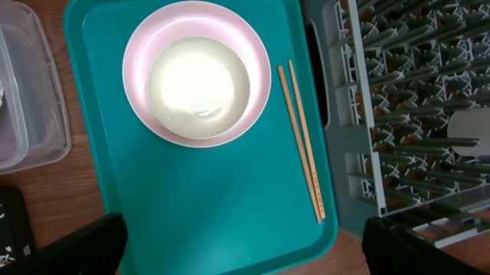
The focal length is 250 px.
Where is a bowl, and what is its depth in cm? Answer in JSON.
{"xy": [194, 29], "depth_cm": 32.3}
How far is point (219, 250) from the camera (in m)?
0.347
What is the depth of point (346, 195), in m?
0.342
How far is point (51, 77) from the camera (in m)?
0.296
